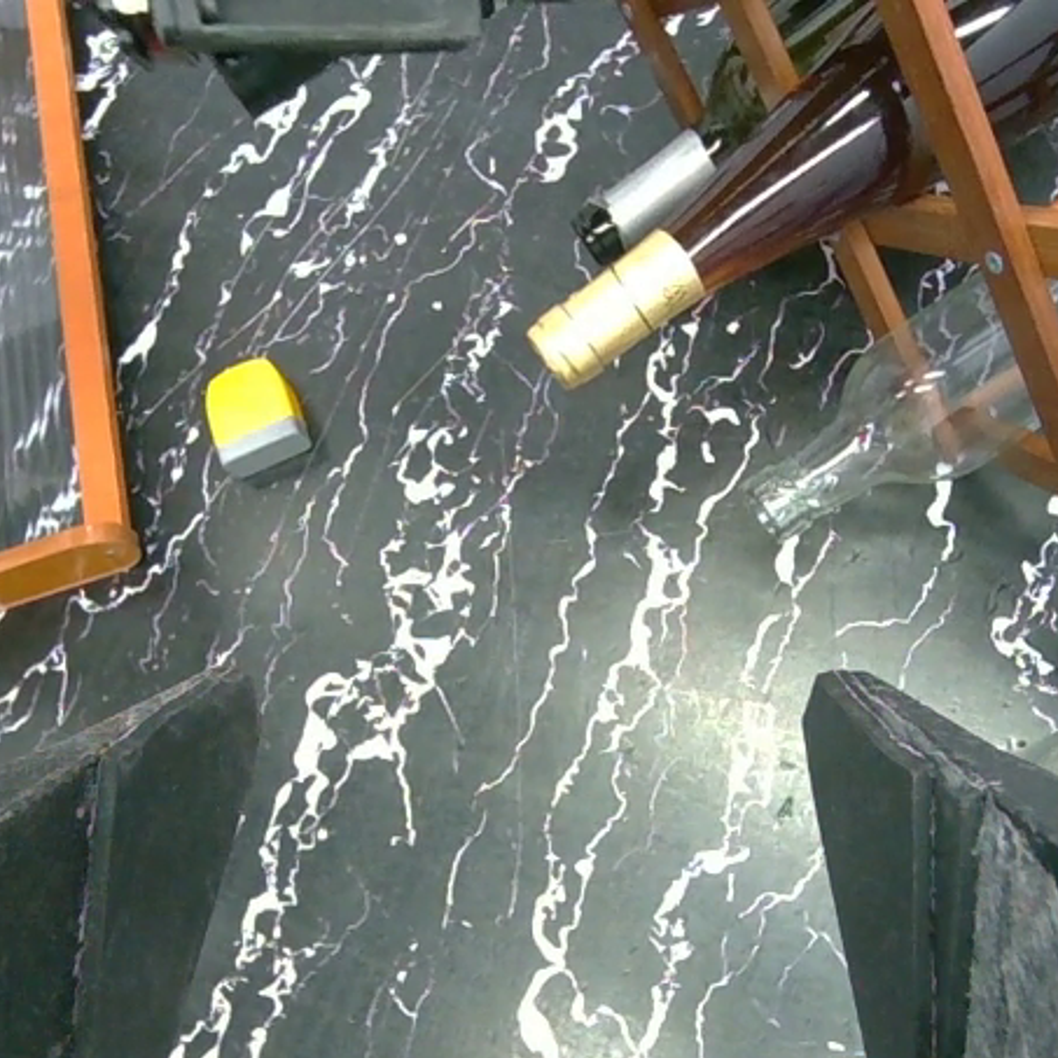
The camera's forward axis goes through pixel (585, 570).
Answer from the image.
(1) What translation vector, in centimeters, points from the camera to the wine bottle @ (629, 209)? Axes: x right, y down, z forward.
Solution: (2.0, -16.6, 46.2)
